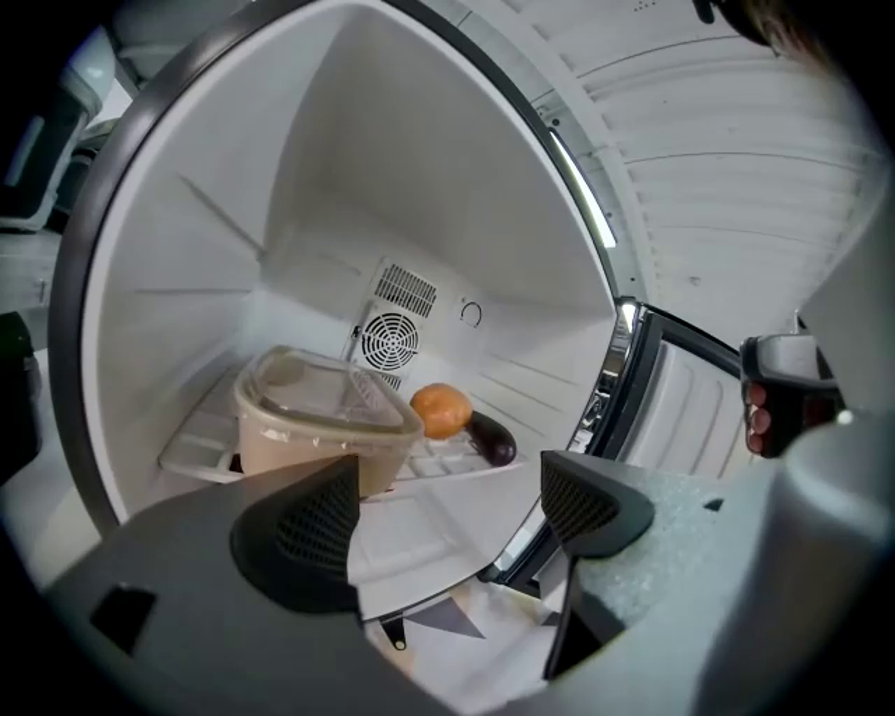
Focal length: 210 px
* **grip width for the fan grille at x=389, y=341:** 7.8 cm
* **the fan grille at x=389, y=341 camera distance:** 27.5 cm
